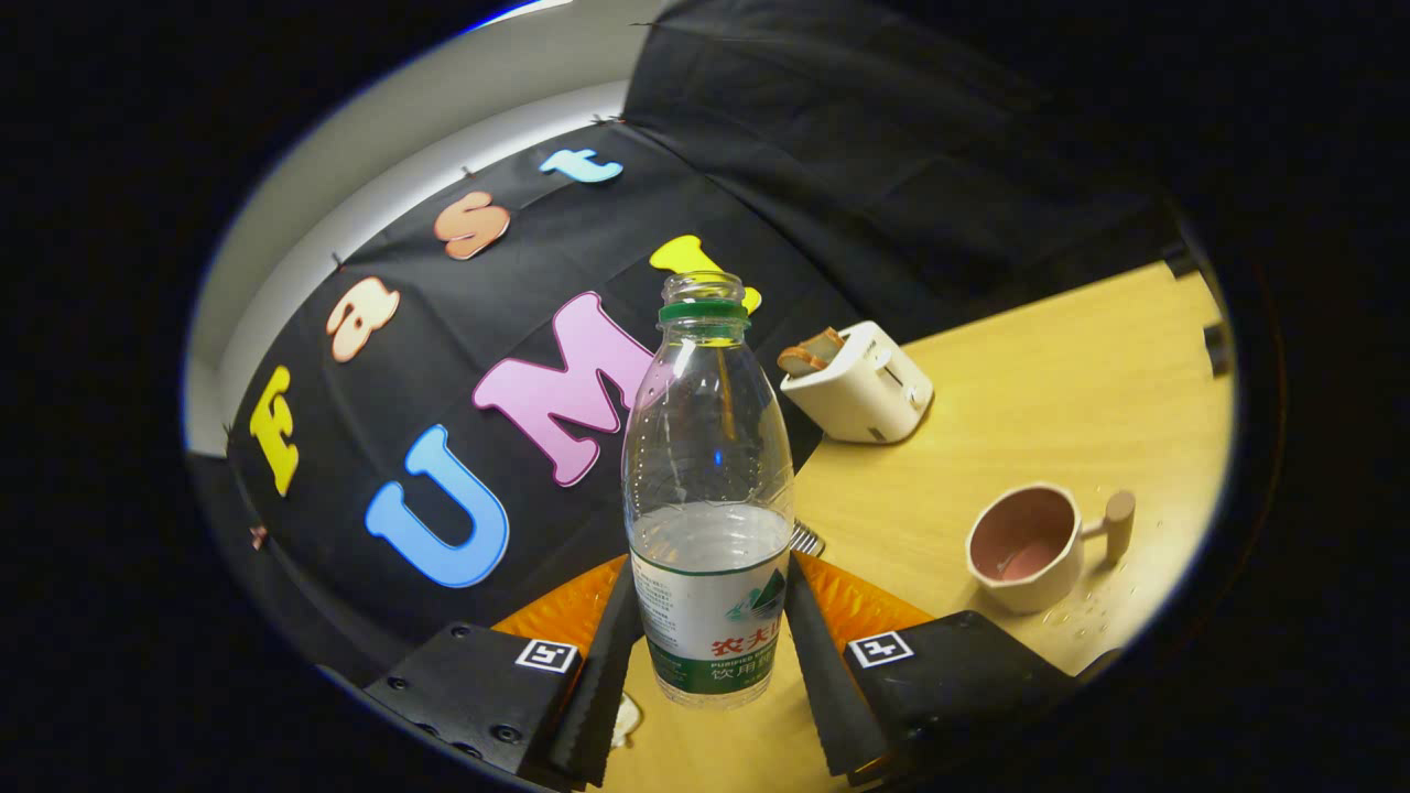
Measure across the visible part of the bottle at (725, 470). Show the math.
Actual size ≈ 5.4 cm
Edges: (622, 473), (793, 469)
Size in the image = √((793 - 622)² + (473 - 469)²) = 171 px
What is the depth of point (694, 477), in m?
0.101
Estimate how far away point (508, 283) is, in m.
0.638
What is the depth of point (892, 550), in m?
0.352
